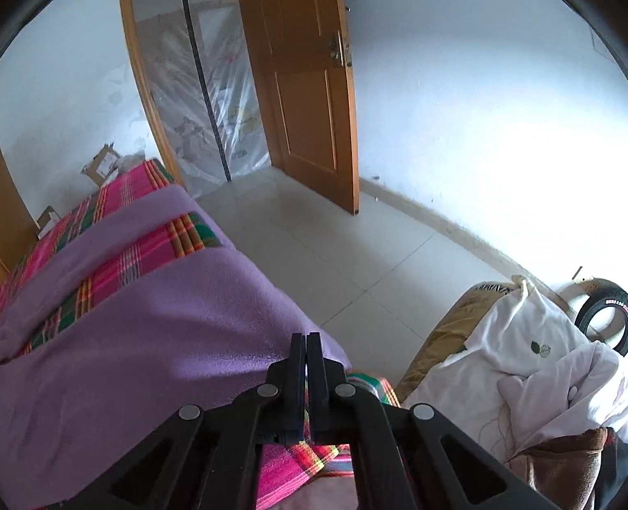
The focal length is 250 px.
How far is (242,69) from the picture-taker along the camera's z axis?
4.842 ft

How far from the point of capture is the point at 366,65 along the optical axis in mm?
1016

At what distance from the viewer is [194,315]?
15.3 cm

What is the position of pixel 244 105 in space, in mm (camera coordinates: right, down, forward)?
(-534, -1186, 1667)

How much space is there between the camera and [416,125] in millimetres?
1056

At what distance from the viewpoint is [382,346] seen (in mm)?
851

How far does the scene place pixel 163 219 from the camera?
266mm

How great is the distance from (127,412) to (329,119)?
1346mm

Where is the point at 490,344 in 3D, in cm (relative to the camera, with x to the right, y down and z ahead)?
(31.6, 15.2, 34.3)

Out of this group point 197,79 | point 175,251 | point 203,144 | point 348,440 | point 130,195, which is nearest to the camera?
point 348,440

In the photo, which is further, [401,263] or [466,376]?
[401,263]

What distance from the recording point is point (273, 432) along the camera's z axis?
0.197 feet

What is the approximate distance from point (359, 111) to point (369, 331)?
118.2 centimetres

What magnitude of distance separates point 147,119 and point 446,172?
1.648m

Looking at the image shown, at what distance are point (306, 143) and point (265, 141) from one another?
2.203ft

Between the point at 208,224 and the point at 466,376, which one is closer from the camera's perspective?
the point at 208,224

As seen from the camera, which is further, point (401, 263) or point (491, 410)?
point (401, 263)

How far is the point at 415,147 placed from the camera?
3.729 feet

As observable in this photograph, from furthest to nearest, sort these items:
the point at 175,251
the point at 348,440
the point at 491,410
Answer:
the point at 491,410
the point at 175,251
the point at 348,440

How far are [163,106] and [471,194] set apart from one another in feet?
6.348

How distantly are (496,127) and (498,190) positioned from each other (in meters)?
0.285

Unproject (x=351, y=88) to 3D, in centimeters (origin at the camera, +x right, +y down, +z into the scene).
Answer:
(17.2, -75.6, 94.4)

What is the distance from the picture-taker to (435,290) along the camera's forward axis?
0.996m
